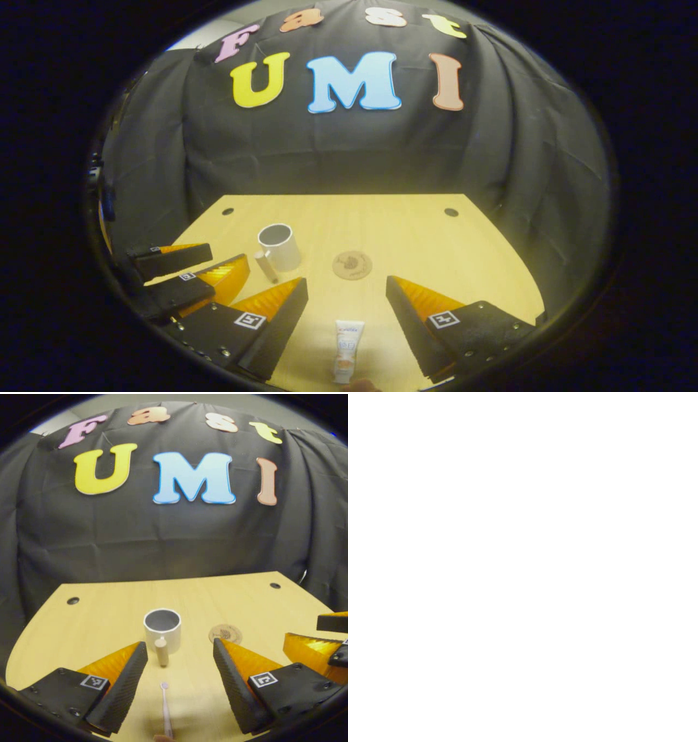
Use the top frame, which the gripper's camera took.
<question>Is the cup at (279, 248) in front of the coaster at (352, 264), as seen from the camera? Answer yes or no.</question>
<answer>yes</answer>
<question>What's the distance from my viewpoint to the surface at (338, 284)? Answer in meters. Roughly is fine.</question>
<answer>0.32m</answer>
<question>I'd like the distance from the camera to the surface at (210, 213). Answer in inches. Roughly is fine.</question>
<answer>26in</answer>
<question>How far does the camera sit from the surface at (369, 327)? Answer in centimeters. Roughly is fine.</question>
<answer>23cm</answer>
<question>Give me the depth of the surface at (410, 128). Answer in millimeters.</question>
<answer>572mm</answer>
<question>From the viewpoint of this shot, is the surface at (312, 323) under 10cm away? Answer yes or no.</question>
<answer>no</answer>
